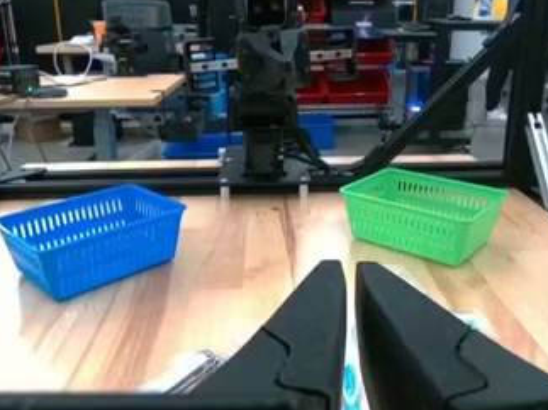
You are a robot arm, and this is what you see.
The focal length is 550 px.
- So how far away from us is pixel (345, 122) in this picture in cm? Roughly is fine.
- It's roughly 457 cm from the lens.
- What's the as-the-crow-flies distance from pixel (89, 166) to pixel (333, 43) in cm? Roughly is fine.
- Around 50 cm, point to point.
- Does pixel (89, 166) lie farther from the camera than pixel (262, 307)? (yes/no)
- Yes
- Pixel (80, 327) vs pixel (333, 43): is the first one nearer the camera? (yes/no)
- Yes
